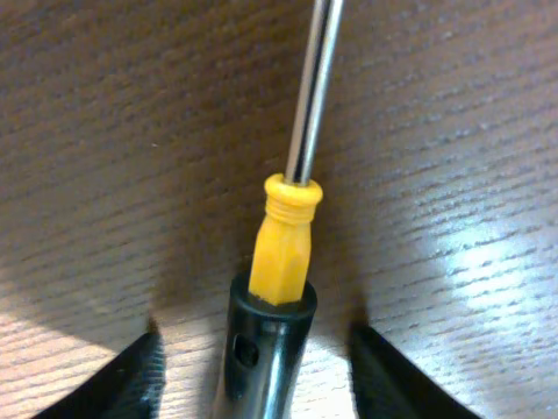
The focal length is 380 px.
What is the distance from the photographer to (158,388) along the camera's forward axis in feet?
0.309

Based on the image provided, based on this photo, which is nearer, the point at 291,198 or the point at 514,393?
the point at 291,198

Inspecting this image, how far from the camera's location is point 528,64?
0.071 metres

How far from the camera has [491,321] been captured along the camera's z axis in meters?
0.095

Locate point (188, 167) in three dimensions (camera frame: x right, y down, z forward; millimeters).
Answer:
(-19, -9, 79)

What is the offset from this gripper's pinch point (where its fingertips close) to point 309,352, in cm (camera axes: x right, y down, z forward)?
(1.3, 0.4, 0.5)

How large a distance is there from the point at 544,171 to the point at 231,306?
0.071m

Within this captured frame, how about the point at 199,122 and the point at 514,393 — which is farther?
the point at 514,393

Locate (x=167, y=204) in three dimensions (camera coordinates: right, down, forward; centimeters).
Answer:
(-2.5, -0.1, 8.3)

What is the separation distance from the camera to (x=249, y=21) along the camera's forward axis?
6.8cm

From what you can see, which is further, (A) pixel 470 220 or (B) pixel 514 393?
(B) pixel 514 393

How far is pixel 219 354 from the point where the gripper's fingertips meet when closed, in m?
0.014

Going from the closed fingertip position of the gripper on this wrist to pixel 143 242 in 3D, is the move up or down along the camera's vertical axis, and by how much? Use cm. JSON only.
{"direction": "up", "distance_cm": 2.6}

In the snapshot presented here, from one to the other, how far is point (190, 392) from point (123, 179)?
2.60 inches

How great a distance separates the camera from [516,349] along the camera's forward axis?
98 millimetres

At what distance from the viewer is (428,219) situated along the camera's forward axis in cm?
8.3

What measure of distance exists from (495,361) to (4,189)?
128 millimetres

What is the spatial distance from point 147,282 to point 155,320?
12mm

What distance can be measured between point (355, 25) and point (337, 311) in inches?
2.50

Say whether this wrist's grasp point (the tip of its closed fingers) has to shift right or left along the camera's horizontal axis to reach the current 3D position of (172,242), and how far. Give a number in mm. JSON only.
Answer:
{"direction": "left", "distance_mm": 20}

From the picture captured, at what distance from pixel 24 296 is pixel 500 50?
0.122 meters

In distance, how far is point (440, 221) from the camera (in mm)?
84

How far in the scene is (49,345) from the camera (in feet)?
0.334

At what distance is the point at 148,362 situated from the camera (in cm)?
8.4

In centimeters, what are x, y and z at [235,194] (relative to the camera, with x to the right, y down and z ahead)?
(-1.0, -0.3, 8.2)
